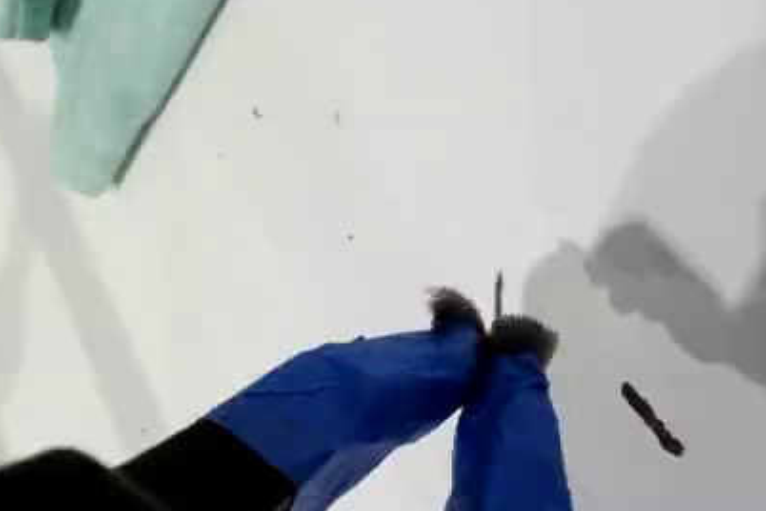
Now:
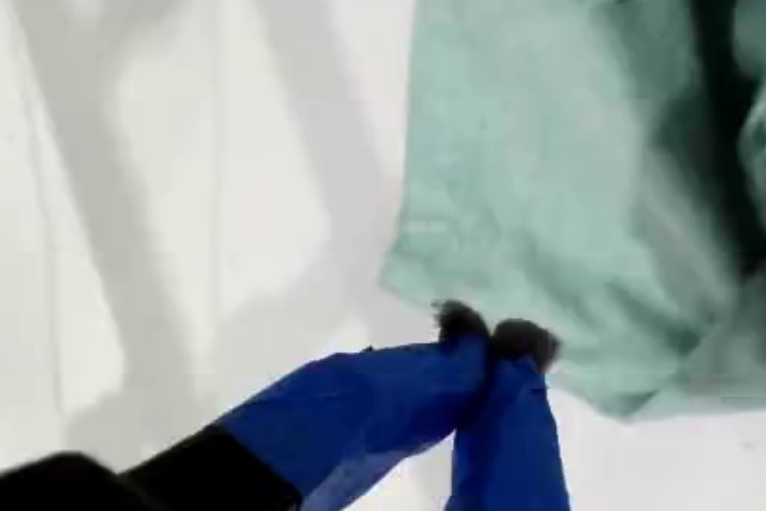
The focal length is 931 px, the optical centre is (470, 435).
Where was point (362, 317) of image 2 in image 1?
[39, 228]
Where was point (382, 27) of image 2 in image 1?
out of view
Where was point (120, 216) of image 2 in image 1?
out of view
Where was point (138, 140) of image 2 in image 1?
out of view
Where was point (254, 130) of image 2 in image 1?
out of view
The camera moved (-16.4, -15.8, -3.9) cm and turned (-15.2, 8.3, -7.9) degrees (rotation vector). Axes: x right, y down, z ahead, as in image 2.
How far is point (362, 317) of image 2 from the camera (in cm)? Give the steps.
Same point in image 1: (39, 228)
Lens distortion: small
Without the rotation = (39, 228) rotated by (15.2, -8.3, 7.9) degrees = (-144, -171)
Disparity in x = -144 - 362 = -506 px
Pixels from centre = -144 - 470 = -614 px
Depth = (focal length * move right - pixels from centre * move ahead) / disparity = (931 * (-16.4) - (-614) * (-3.9)) / (-506) = (-15268.4 - 2394.6) / (-506) = -17663 / (-506) = 34.9 cm
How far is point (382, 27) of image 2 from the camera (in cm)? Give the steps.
Same point in image 1: out of view, so can't triangulate
Depth ≈ 31.7 cm
